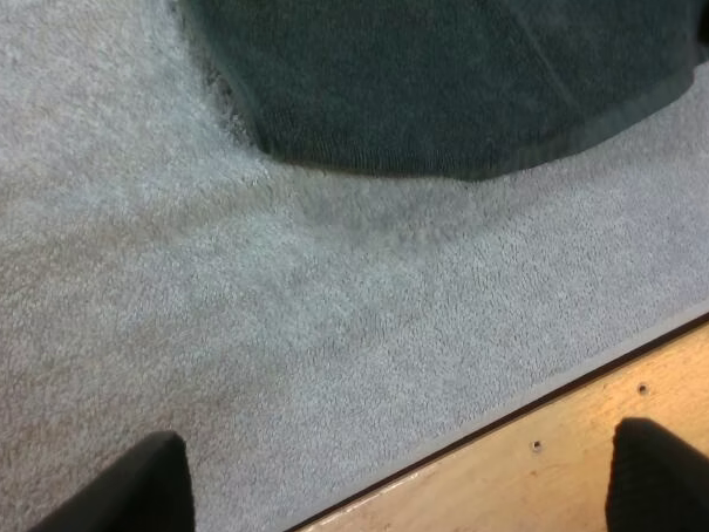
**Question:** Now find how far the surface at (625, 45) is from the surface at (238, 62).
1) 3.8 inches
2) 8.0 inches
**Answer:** 2

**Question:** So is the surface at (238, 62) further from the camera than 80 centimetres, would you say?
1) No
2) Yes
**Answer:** 1

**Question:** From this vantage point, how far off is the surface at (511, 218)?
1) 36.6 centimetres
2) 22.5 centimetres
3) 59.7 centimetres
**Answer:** 1

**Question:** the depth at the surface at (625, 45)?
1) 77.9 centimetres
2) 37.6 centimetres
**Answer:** 2

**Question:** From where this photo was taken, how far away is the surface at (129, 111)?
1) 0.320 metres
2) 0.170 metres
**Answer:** 1

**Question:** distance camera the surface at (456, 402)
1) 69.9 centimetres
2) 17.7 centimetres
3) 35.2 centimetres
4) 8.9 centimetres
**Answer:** 3

